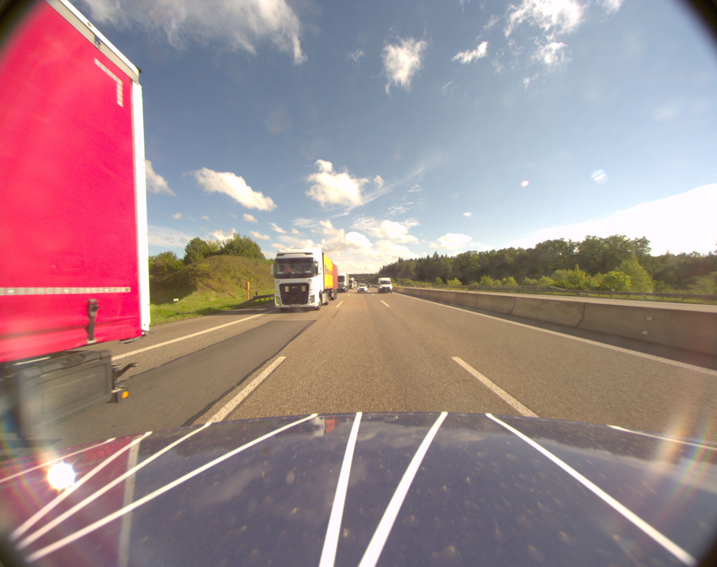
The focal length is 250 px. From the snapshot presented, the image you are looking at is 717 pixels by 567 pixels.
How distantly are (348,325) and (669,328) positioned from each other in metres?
8.82

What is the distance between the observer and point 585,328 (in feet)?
24.7

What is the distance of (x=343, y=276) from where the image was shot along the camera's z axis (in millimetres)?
47778

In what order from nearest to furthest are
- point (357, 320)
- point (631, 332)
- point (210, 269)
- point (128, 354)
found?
point (128, 354) → point (631, 332) → point (357, 320) → point (210, 269)

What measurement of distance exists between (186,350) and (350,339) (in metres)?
4.47

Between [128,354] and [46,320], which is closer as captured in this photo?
[46,320]

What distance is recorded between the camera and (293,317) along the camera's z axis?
43.2 ft

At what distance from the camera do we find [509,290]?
43.7 m

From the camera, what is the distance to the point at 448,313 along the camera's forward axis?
42.4ft

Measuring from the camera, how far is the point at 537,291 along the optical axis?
37.6 metres

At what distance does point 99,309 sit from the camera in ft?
7.68

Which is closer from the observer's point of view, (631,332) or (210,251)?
(631,332)

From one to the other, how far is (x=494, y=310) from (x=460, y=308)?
2.54 m

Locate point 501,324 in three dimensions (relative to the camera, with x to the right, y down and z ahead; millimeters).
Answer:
(5237, 1430, 9346)

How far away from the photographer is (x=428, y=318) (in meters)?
11.5

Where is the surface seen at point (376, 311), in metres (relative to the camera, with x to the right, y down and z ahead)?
(0.98, 1.47, 14.65)

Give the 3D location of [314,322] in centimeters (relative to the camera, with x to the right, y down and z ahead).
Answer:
(-205, 162, 1126)

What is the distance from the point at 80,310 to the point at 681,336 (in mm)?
9874

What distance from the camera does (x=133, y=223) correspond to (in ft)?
8.85

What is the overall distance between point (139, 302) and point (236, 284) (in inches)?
1197

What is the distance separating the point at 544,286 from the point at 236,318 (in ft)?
146

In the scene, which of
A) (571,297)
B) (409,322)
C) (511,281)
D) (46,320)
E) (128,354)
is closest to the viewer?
(46,320)

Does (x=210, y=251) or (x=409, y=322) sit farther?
(x=210, y=251)
